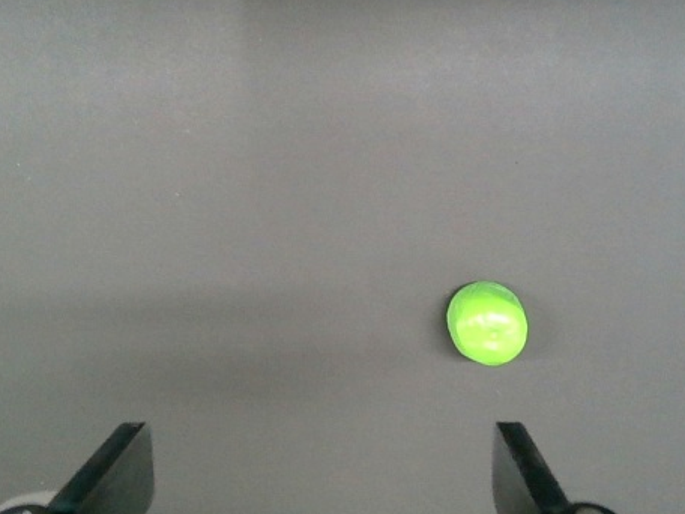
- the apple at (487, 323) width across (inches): 2.9
